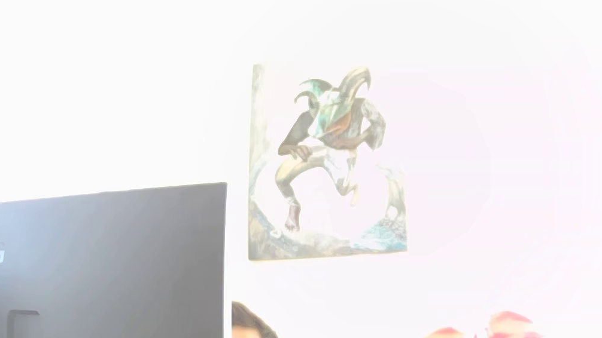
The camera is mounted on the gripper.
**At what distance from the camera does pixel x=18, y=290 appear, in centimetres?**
Somewhere near 81.4 cm.

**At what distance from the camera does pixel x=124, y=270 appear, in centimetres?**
Somewhere near 81.6 cm.

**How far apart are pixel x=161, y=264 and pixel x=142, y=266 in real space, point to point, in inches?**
Approximately 0.9 in.

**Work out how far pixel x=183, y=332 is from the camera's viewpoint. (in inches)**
Somewhere near 30.9 in.

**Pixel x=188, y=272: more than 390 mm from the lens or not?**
yes

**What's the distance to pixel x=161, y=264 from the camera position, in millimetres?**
Estimated at 816 mm.

